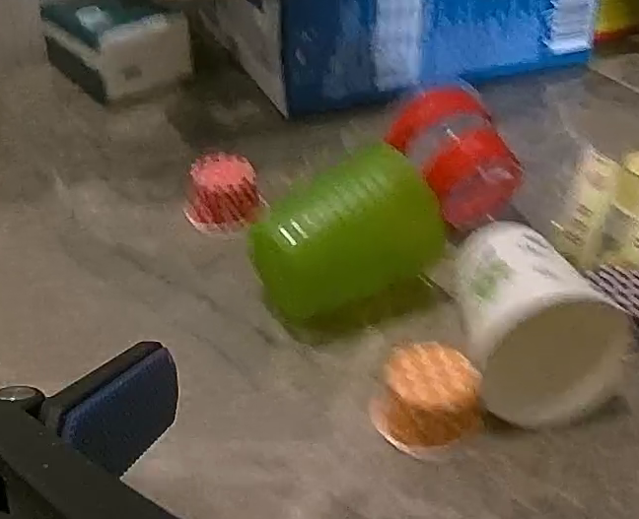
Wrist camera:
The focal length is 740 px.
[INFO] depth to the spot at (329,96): 559 millimeters.
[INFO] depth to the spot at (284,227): 353 millimeters.
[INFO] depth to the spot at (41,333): 376 millimeters.
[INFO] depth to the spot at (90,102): 598 millimeters.
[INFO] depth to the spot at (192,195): 449 millimeters.
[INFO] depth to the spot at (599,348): 299 millimeters.
